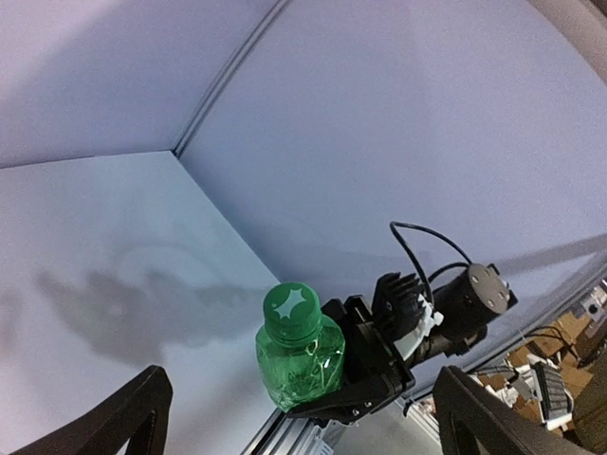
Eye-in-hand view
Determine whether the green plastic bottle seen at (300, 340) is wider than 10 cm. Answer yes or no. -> No
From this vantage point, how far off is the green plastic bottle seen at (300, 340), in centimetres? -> 16.4 cm
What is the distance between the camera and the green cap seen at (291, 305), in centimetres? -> 15.8 cm
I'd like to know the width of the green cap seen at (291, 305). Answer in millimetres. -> 29 mm
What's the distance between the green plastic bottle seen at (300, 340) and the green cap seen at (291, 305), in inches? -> 0.9 in
